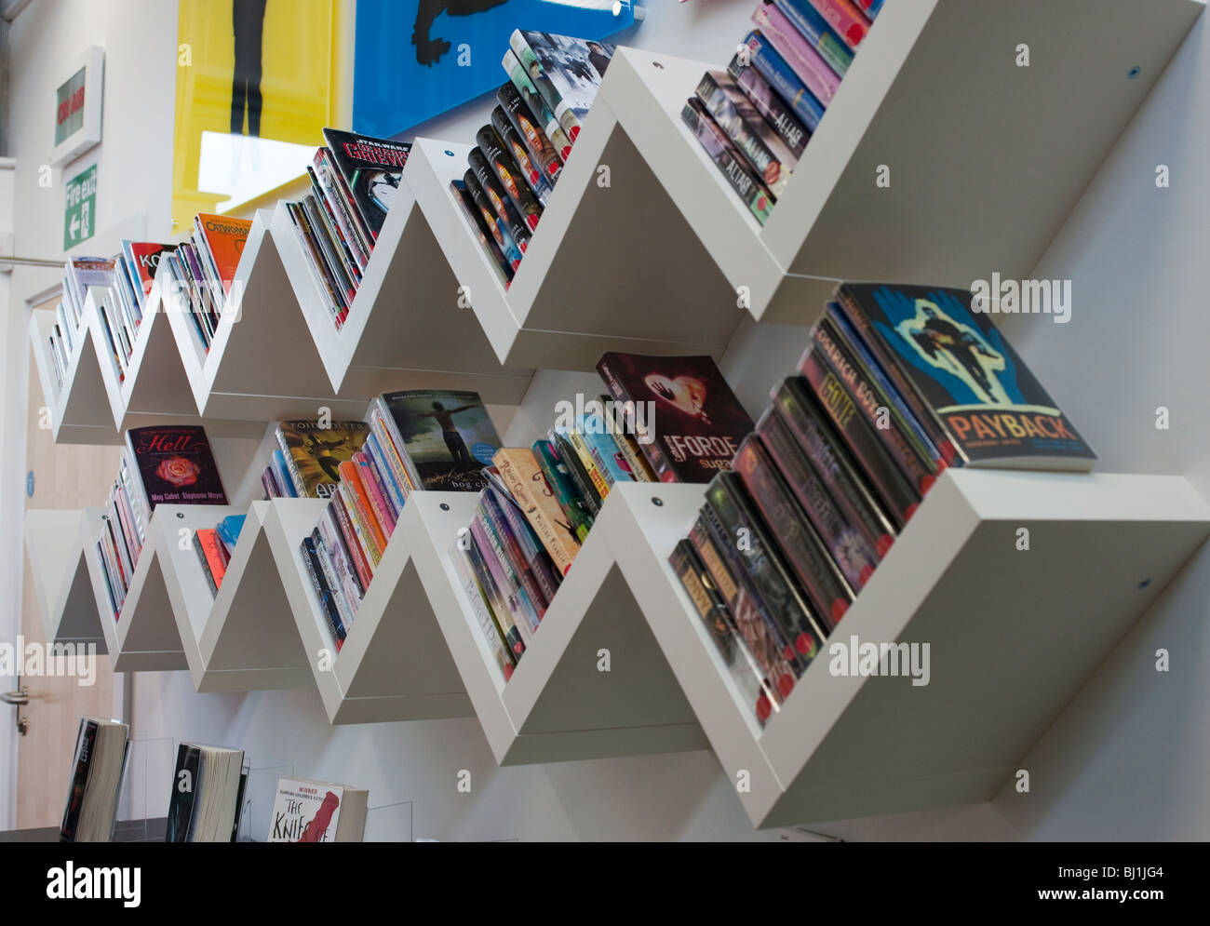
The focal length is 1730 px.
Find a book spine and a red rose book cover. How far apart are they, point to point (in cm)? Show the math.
Book spine: pixel (794, 535), depth ~ 136.8 cm
Red rose book cover: pixel (176, 465), depth ~ 287.7 cm
Difference across the image ~ 86.4 cm
Depth difference = 287.7 - 136.8 = 150.9 cm
Distance = sqrt(difference across the image**2 + depth difference**2) = sqrt(86.4**2 + 150.9**2) = 173.9 cm
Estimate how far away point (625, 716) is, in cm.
172.8
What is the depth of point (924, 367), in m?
1.32
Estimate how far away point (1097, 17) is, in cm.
134.7
